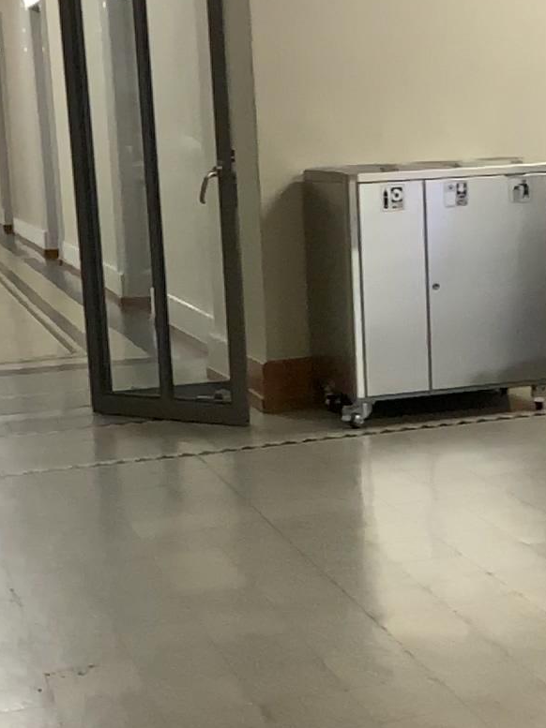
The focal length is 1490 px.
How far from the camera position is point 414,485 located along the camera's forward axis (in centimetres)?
487

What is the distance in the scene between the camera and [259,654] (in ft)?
11.2

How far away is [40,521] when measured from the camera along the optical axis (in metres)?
4.64

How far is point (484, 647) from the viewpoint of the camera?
339cm
